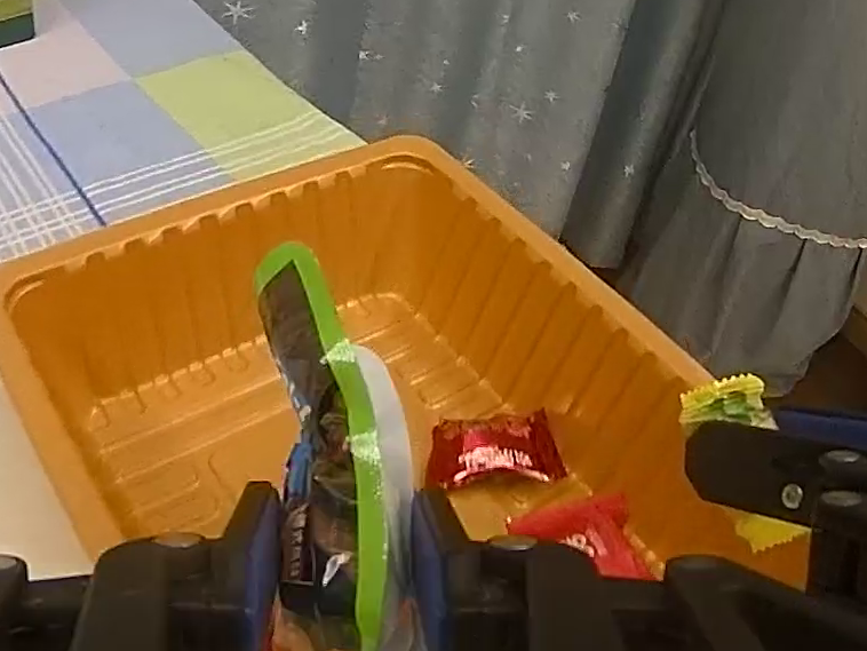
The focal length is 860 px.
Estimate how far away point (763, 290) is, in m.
1.259
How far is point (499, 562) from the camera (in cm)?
10.2
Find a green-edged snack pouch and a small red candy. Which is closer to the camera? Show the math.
Green-edged snack pouch: at (337, 546), depth ≈ 13.6 cm
Small red candy: at (502, 443), depth ≈ 32.4 cm
Comparison: 13.6 < 32.4
Closer: green-edged snack pouch
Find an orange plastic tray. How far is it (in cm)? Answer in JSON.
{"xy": [121, 340], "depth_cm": 33.1}
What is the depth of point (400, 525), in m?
0.131
